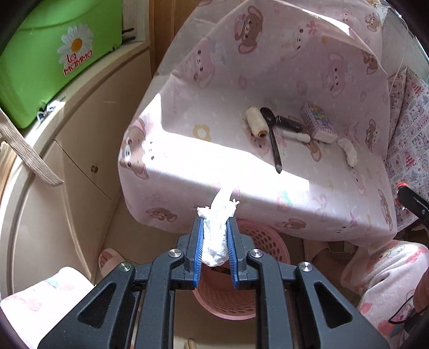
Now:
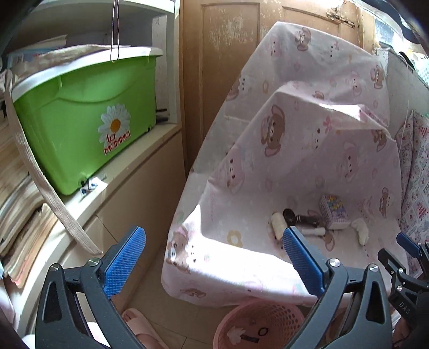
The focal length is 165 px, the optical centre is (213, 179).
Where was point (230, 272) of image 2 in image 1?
[197, 170]
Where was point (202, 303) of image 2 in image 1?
[175, 229]
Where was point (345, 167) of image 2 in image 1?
[330, 78]
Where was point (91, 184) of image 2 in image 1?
[49, 108]
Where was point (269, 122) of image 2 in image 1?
[244, 20]
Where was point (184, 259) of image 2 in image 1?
[140, 157]
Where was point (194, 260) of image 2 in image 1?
[152, 158]
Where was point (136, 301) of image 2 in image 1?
[111, 239]
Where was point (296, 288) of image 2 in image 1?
[282, 196]
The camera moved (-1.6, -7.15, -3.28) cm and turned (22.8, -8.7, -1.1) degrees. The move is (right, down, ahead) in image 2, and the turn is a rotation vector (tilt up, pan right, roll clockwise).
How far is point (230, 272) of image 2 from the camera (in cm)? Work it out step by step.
In image 1: (197, 170)
Lens distortion: too large to triangulate
Depth ~ 21.0 cm
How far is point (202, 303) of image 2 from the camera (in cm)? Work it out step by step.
In image 1: (175, 229)
Lens distortion: too large to triangulate
Depth ~ 39.0 cm
